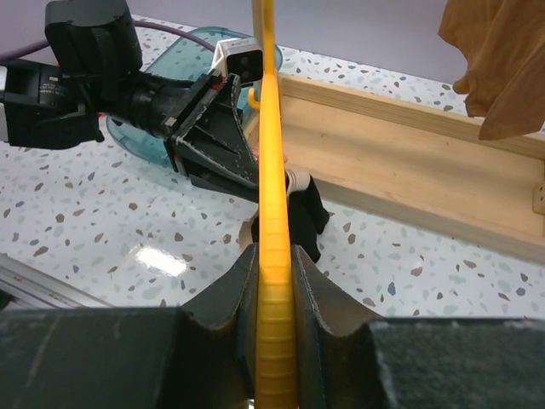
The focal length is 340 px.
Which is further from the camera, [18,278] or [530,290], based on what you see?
[18,278]

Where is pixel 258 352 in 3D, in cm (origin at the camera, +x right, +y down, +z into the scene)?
(-0.6, 4.2, 9.8)

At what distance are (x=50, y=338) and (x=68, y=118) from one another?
1.142 ft

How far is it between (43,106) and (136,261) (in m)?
0.325

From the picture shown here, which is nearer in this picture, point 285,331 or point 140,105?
point 285,331

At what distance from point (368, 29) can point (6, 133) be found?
69.6cm

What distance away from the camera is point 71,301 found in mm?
539

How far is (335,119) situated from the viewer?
27.79 inches

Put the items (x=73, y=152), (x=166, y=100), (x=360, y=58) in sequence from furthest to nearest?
(x=360, y=58) → (x=73, y=152) → (x=166, y=100)

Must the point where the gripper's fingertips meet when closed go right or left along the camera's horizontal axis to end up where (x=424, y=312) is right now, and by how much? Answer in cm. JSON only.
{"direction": "right", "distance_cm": 1.6}

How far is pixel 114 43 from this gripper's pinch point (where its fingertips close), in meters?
0.251

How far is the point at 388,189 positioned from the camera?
0.615 metres

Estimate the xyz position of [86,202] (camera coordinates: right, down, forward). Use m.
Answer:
(-0.367, -0.014, 0.633)

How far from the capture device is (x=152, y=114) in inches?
12.71

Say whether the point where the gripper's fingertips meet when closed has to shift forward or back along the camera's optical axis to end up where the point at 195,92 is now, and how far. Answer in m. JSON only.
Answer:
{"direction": "forward", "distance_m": 0.163}

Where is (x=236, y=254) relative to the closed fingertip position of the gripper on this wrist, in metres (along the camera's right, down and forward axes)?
(-0.071, 0.058, 0.420)

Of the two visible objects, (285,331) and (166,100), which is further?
(166,100)

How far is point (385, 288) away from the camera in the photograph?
0.532 m

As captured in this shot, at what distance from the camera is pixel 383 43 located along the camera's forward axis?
0.742m

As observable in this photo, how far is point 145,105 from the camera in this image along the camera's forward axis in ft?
1.057

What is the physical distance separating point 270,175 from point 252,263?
0.037 m

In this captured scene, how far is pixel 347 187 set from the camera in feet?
1.866

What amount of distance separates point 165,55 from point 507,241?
0.751m

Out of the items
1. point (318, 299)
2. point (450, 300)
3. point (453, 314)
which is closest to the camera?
point (453, 314)

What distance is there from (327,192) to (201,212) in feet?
0.759

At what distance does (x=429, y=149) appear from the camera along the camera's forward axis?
65.7 centimetres

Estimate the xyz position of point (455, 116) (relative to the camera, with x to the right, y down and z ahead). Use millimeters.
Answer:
(339, -180, 640)
